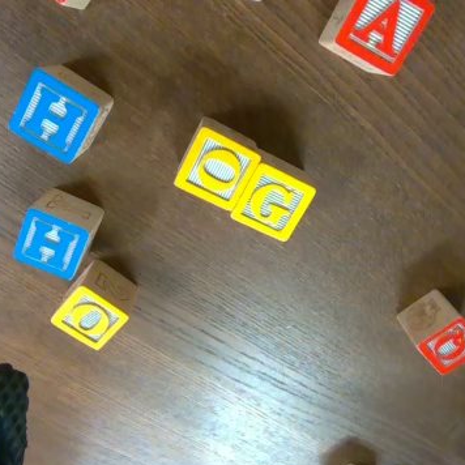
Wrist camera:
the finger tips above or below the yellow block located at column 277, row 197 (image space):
below
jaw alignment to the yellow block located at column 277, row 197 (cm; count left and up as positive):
[-2, +0]
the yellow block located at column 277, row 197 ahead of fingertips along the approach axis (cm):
12
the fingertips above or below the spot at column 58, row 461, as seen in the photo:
above
